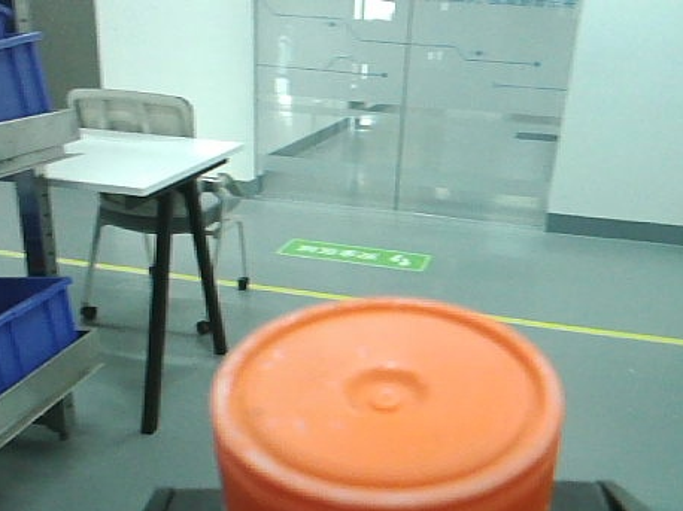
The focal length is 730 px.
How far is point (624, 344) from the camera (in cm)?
279.2
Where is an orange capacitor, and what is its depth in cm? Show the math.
Location: (386, 428)
Endpoints: (225, 506), (548, 506)
Size in the image = 548 − 225 = 323 px
True size ≈ 3.6 cm
Depth = focal length × true size / size in the image = 730 × 3.6 / 323 = 8.1 cm
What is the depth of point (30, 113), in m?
1.558
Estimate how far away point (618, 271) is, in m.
3.562
